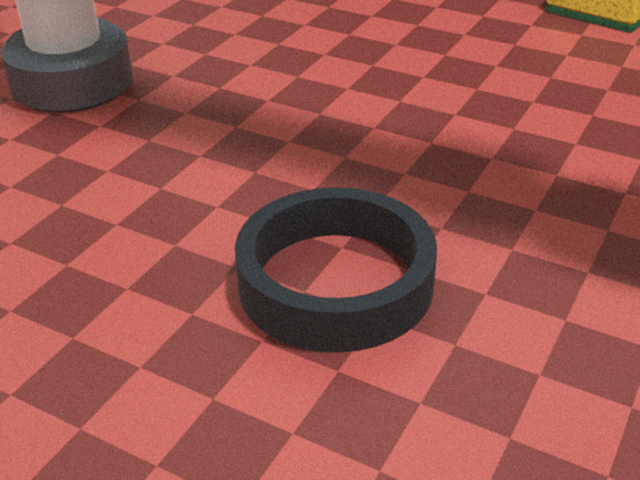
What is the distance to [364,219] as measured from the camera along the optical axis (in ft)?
1.43

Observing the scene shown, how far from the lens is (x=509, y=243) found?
0.44m

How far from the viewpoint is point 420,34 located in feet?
2.10

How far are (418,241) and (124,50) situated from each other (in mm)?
268

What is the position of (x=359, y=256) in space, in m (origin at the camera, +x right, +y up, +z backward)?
(0.020, -0.008, -0.431)

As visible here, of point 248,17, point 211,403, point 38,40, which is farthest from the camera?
point 248,17

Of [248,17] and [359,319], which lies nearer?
[359,319]

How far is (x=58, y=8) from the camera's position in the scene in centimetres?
52.6

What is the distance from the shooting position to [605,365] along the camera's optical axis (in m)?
0.37

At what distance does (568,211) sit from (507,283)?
7.3cm

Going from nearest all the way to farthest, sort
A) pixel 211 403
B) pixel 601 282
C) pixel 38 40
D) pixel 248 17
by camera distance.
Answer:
pixel 211 403
pixel 601 282
pixel 38 40
pixel 248 17

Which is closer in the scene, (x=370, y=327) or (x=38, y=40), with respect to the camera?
(x=370, y=327)

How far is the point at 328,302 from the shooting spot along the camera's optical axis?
36.8cm

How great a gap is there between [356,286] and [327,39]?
28.2 centimetres

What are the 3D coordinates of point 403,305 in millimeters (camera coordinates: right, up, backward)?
(37, -29, -374)

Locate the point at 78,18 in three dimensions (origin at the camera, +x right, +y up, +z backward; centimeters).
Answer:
(-15.2, 13.9, -53.6)

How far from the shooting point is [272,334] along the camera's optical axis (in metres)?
0.39

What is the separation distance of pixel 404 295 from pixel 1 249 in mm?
214

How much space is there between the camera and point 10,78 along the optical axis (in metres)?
0.55

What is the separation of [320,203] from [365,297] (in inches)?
3.07

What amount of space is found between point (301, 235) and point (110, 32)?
22.7 cm

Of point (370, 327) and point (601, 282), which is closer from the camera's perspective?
point (370, 327)

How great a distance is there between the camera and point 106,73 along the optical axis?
0.55 m
